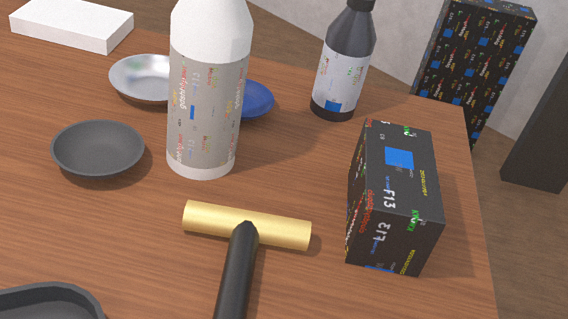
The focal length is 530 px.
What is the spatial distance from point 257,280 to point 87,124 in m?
0.235

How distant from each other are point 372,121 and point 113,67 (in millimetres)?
302

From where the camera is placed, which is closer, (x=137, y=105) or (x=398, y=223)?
(x=398, y=223)

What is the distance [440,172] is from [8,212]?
0.435 meters

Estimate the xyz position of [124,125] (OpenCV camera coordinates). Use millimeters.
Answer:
(-159, -34, 530)

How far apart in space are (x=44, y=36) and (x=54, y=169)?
244 mm

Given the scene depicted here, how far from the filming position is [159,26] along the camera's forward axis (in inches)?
106.68

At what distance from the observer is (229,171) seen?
1.762ft

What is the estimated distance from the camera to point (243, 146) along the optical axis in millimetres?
571

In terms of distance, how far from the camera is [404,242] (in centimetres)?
44.4

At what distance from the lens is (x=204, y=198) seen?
0.502 m

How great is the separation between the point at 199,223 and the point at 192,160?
0.076m

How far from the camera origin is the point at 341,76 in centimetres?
59.5

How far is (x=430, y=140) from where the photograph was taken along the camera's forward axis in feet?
1.681

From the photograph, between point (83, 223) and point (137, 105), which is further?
point (137, 105)

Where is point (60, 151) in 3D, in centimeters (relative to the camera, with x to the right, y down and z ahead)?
(-21.0, -0.7, 49.9)

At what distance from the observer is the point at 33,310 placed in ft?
1.260

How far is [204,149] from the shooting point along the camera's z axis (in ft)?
1.624

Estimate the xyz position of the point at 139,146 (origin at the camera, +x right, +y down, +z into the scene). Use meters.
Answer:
(-0.140, -0.012, 0.515)

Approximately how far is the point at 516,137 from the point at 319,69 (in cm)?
210.6
